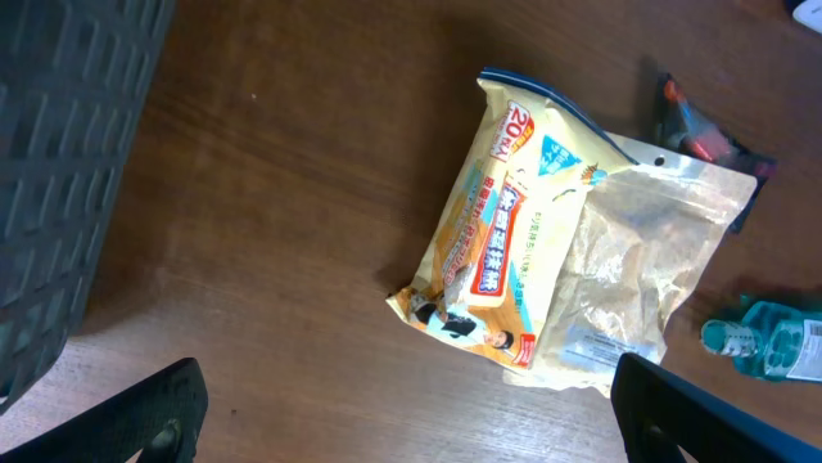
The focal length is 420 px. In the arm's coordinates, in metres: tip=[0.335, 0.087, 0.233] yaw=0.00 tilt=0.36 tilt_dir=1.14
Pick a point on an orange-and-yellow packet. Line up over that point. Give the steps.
Orange-and-yellow packet: pixel (475, 300)
Going straight down, the gripper lands at: (364, 233)
Gap right in the image ≈ 0.077 m
Gap up in the image ≈ -0.041 m
Image right, in the arm's axes = (cos(yaw), sin(yaw)) = (cos(0.00), sin(0.00)) = (1.000, 0.000)
Image up, in the arm's axes = (-sin(yaw), cos(yaw)) = (0.000, 1.000)
Move = gap right × image right + gap up × image up = 0.077 × (1.000, 0.000) + (-0.041) × (0.000, 1.000) = (0.077, -0.041) m
Goal = tip + move = (0.335, 0.087) + (0.077, -0.041) = (0.412, 0.046) m
Length of the move = √(0.077² + (-0.041)²) = 0.087 m
Already lined up (within 0.02 m)? 0.087 ≥ 0.02, so no
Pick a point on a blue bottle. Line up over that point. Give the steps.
Blue bottle: pixel (772, 342)
Going straight down, the gripper lands at: (364, 233)
Gap right in the image ≈ 0.360 m
Gap up in the image ≈ -0.097 m
Image right, in the arm's axes = (cos(yaw), sin(yaw)) = (cos(0.00), sin(0.00)) = (1.000, 0.000)
Image up, in the arm's axes = (-sin(yaw), cos(yaw)) = (0.000, 1.000)
Move = gap right × image right + gap up × image up = 0.360 × (1.000, 0.000) + (-0.097) × (0.000, 1.000) = (0.360, -0.097) m
Goal = tip + move = (0.335, 0.087) + (0.360, -0.097) = (0.695, -0.010) m
Length of the move = √(0.360² + (-0.097)²) = 0.373 m
Already lined up (within 0.02 m)? 0.373 ≥ 0.02, so no
